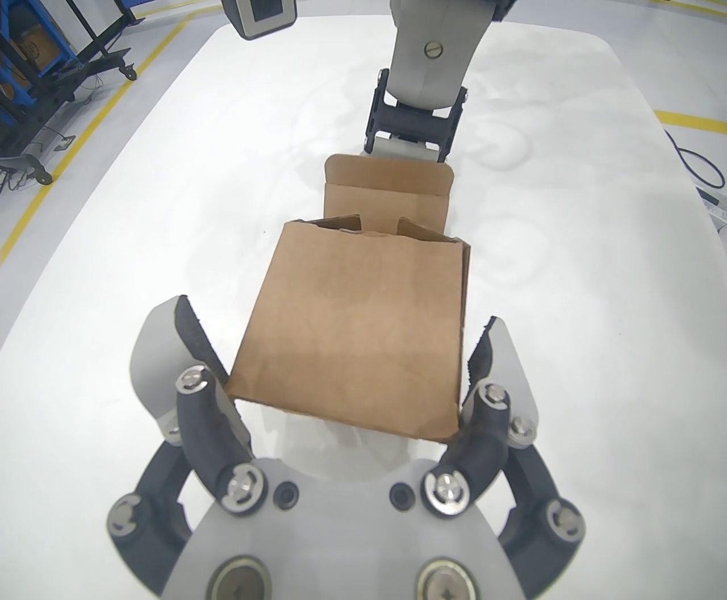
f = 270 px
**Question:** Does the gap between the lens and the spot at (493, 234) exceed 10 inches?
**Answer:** no

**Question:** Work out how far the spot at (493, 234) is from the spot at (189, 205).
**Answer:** approx. 10.5 inches

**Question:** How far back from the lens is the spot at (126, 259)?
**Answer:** approx. 9.0 inches

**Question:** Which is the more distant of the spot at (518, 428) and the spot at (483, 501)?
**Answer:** the spot at (483, 501)

